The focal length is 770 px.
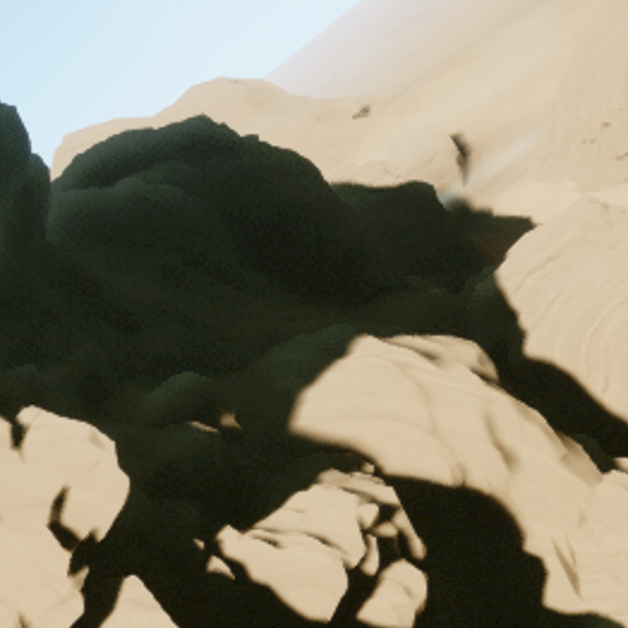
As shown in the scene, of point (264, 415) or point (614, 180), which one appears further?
point (614, 180)

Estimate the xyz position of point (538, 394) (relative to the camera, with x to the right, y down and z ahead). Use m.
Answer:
(9.37, 3.00, 35.82)

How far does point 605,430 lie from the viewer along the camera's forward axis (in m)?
33.1

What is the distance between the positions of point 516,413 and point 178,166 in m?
26.8

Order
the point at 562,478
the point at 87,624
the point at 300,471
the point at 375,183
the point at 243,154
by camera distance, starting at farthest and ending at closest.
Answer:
the point at 375,183
the point at 243,154
the point at 562,478
the point at 300,471
the point at 87,624

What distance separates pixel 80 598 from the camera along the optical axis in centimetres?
1441

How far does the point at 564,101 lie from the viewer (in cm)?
6217

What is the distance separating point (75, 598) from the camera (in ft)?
47.2

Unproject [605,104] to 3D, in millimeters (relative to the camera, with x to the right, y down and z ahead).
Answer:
(20515, -15445, 55983)

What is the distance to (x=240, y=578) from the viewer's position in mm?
16984

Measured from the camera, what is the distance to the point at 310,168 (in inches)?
2000

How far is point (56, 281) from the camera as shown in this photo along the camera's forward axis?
97.8ft

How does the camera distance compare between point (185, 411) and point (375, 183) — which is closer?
point (185, 411)

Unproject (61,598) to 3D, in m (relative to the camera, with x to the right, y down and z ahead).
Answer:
(-4.57, 4.87, 14.28)

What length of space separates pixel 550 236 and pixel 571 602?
1957 centimetres

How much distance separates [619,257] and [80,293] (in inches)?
885

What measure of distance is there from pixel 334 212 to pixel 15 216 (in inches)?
829

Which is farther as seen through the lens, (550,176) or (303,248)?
(550,176)

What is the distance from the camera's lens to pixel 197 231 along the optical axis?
128 feet

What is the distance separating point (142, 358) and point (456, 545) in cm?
1206

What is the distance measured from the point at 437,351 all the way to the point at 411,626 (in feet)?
37.8

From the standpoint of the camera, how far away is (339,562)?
17381mm

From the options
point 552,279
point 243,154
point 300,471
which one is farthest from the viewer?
point 243,154
